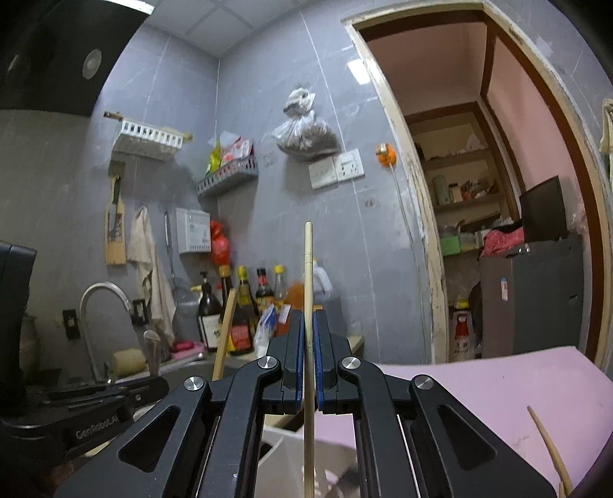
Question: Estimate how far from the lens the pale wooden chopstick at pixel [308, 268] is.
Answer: 6.5 inches

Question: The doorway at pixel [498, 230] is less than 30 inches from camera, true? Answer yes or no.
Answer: No

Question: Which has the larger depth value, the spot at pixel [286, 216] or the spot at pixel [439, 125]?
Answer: The spot at pixel [439, 125]

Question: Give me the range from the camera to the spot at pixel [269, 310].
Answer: 25.6 inches

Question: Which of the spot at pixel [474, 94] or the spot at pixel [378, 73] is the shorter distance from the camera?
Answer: The spot at pixel [378, 73]

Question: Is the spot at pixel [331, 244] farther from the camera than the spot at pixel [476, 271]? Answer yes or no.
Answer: No

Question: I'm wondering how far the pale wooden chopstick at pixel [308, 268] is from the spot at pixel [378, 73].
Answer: 31.9 inches

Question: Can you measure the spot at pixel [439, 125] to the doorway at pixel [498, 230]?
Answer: 40.6 inches

